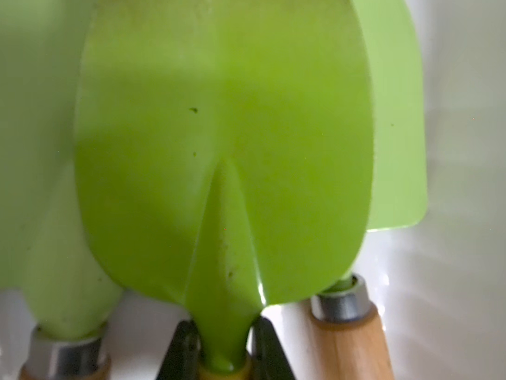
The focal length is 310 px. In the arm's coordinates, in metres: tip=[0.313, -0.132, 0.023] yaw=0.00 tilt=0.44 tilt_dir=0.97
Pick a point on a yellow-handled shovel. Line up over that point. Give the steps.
Yellow-handled shovel: pixel (223, 125)
Where the gripper would land: (224, 332)
Error right in the picture ≈ -0.005 m
Error up in the picture ≈ 0.059 m
Picture right, in the arm's axes = (cos(yaw), sin(yaw)) = (cos(0.00), sin(0.00)) = (1.000, 0.000)
Picture up, in the arm's axes = (-sin(yaw), cos(yaw)) = (0.000, 1.000)
Move = error right · picture right + error up · picture up = -0.005 · (1.000, 0.000) + 0.059 · (0.000, 1.000) = (-0.005, 0.059) m
Goal = tip + move = (0.313, -0.132) + (-0.005, 0.059) = (0.308, -0.073) m
Length of the move = √((-0.005)² + 0.059²) = 0.059 m
Lined up already (within 0.02 m)? 0.059 ≥ 0.02, so no
